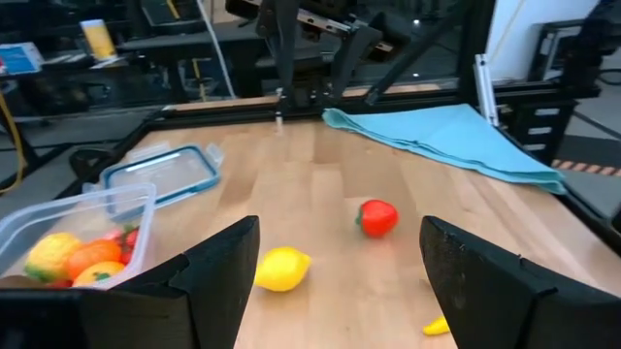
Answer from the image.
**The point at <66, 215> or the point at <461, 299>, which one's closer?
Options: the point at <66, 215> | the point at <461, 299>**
the point at <461, 299>

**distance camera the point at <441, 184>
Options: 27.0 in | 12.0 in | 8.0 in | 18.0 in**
18.0 in

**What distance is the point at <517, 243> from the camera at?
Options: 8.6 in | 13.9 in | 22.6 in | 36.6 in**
13.9 in

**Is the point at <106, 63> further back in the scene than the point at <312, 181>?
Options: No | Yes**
Yes

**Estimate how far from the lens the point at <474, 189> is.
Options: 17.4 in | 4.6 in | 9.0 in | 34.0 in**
17.4 in

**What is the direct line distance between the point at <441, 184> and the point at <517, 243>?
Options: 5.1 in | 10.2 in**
5.1 in

